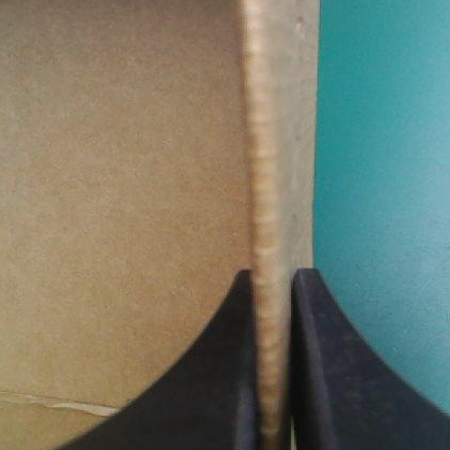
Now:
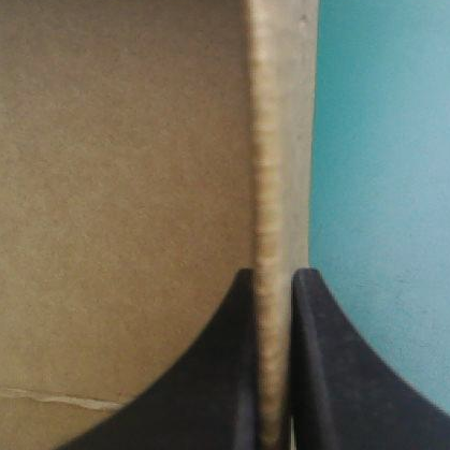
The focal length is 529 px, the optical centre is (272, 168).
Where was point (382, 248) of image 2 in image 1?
[430, 217]
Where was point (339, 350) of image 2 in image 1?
on the gripper
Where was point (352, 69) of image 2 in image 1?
[402, 48]
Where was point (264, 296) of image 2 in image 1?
moved
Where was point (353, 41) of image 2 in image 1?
[403, 21]
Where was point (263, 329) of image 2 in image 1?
moved
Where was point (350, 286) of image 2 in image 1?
[399, 252]
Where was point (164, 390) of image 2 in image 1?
on the gripper
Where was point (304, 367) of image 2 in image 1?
on the gripper
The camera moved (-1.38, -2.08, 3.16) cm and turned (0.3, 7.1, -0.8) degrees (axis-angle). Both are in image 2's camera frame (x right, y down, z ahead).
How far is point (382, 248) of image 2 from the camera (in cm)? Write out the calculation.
Match in image 1: (430, 217)
Lens distortion: small
Corrected for the turn = (430, 217) rotated by (-0.3, -7.1, 0.8) degrees = (360, 220)
Disparity in y = 220 − 248 = -28 px
Pixels from centre = 220 − 168 = 52 px
Depth = (focal length × move down − pixels from centre × move ahead) ÷ disparity = (529 × (-2.08) − 52 × 3.16) ÷ (-28) = (-1100.32 − 164.32) ÷ (-28) = -1264.64 ÷ (-28) = 45.2 cm
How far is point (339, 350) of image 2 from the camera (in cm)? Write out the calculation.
Match in image 1: it moves with the camera, so can't triangulate
Depth ≈ 8.5 cm
